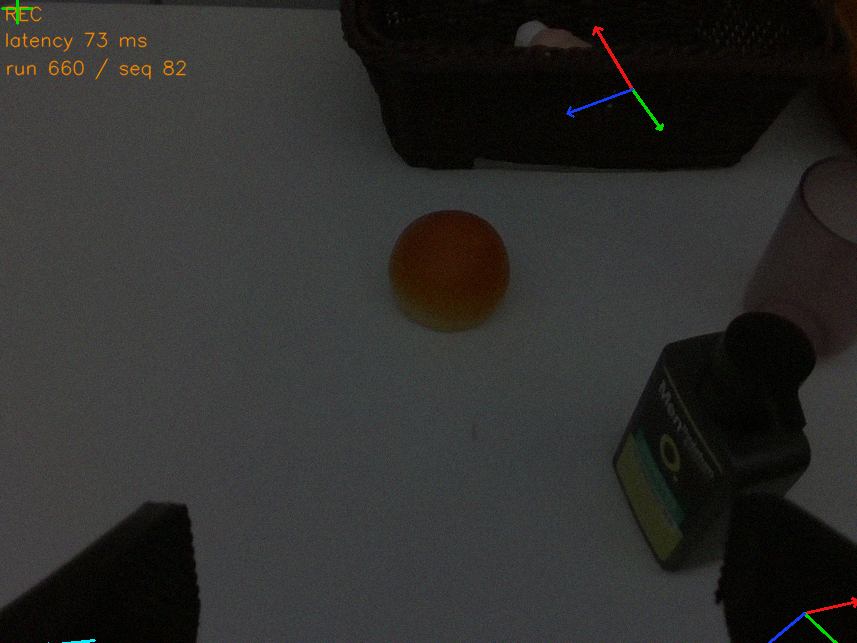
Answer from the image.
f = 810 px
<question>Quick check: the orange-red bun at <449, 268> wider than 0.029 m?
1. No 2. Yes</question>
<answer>2</answer>
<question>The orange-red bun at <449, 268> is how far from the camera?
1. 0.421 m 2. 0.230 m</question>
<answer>1</answer>
